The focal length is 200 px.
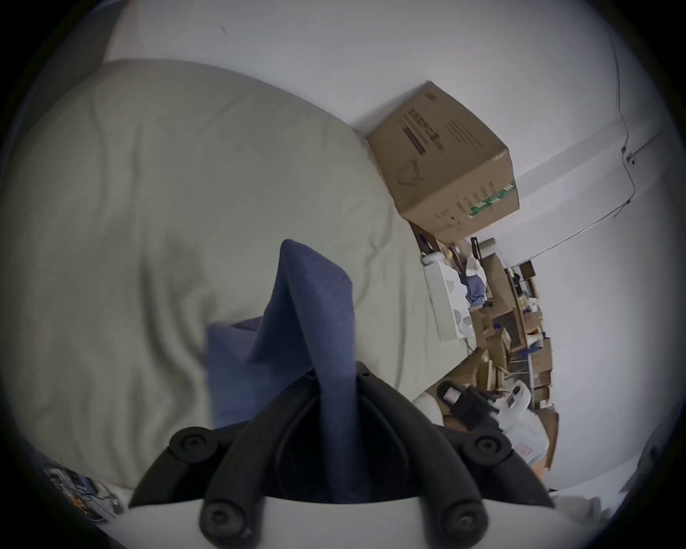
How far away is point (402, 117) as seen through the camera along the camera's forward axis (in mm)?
787

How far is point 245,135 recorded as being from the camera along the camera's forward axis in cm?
37.7

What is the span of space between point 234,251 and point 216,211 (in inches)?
3.08

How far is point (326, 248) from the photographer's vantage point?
0.407 metres

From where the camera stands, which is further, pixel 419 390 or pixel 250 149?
pixel 419 390

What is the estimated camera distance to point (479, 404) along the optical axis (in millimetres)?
202

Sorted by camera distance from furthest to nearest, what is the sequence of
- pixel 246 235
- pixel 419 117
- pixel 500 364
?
pixel 500 364
pixel 419 117
pixel 246 235

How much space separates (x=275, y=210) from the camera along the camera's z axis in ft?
1.181

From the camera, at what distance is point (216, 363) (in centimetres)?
19.6

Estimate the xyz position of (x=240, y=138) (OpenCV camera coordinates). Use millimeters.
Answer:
(-241, -321, 366)

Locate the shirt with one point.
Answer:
(309,315)

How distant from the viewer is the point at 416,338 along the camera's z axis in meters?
0.506

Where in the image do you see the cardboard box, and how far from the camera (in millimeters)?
[446, 157], 618 millimeters

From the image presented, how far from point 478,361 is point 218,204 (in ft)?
5.160

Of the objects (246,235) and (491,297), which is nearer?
(246,235)

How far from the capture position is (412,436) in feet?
0.155

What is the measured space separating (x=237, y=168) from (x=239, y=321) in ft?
0.974

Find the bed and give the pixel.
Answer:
(148, 204)

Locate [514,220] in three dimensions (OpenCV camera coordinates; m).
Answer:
(2.168, -0.692, 1.916)

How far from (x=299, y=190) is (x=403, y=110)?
0.845m
